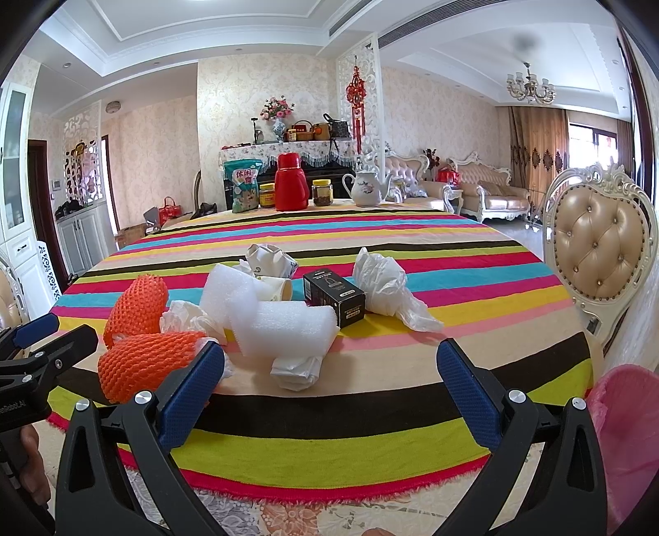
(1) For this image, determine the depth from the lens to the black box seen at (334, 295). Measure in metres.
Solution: It's about 0.290 metres away.
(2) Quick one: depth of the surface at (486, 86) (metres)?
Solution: 3.170 metres.
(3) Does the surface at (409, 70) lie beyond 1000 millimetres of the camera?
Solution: Yes.
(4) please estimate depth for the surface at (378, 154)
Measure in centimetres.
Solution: That's 247.1 centimetres.
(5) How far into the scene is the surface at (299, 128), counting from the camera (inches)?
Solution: Depth: 104.7 inches.
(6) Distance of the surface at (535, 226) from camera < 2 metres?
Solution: No.
